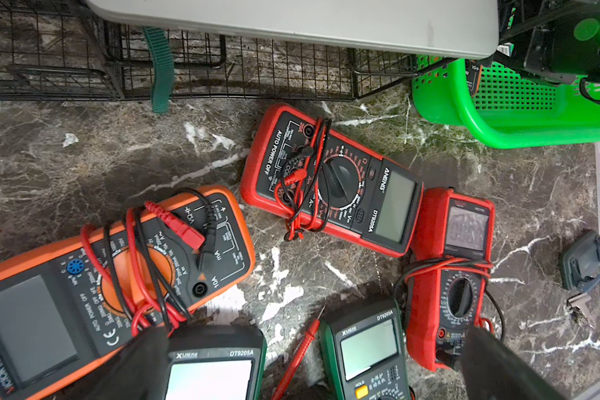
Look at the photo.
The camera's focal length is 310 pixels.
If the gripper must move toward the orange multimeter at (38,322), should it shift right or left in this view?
Left

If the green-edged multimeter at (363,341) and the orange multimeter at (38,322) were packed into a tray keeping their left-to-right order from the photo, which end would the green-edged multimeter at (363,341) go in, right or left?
Right

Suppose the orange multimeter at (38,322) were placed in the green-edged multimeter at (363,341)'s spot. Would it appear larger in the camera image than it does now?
No

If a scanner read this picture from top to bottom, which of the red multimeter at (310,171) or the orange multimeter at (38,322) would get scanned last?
The orange multimeter

